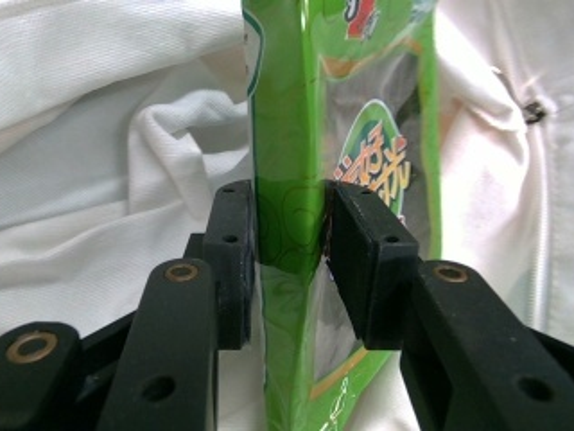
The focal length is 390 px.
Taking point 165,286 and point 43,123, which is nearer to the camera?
point 165,286

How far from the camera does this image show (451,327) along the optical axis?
62 millimetres

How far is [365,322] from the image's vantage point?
0.084 m

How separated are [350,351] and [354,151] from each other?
2.46 inches

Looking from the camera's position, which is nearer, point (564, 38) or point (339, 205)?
point (339, 205)

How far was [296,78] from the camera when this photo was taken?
0.087m

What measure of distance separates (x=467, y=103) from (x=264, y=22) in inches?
5.19

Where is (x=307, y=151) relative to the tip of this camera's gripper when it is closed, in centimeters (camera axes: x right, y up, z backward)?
(0.1, 1.7, 2.2)

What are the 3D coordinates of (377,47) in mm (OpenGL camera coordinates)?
(29, 54, -125)

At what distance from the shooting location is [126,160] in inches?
5.69

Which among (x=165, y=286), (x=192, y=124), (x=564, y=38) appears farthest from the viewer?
(x=564, y=38)

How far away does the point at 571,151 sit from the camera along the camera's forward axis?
0.576 ft

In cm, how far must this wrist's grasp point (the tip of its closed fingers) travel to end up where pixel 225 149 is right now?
6.6

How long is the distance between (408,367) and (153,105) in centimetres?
12.2

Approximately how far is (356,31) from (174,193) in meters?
0.081

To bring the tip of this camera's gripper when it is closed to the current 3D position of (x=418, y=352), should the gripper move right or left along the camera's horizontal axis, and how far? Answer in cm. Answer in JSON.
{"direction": "right", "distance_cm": 2.0}

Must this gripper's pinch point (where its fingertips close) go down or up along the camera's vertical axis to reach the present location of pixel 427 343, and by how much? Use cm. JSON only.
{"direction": "down", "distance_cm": 2.1}

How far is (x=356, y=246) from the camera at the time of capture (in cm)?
8.7

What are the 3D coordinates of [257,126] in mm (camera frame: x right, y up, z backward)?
(-7, 21, -93)

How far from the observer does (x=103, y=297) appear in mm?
123

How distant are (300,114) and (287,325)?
0.053 m

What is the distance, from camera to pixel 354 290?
8.9 cm

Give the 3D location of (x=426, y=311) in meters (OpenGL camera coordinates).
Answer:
(0.024, -0.017, -0.070)

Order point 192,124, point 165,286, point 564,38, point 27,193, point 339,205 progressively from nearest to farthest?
point 165,286 < point 339,205 < point 27,193 < point 192,124 < point 564,38

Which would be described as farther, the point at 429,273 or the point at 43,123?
the point at 43,123

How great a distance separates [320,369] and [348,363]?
17 millimetres

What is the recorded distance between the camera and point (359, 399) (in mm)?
143
